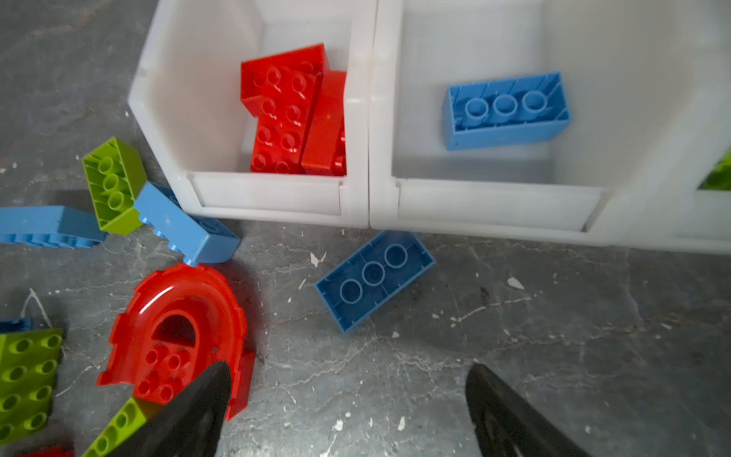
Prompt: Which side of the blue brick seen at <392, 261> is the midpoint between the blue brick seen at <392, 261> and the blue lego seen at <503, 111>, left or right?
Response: Right

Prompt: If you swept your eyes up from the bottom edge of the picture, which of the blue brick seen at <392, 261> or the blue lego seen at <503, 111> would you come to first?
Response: The blue brick

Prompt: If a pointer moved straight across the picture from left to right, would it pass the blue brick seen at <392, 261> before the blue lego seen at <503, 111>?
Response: Yes

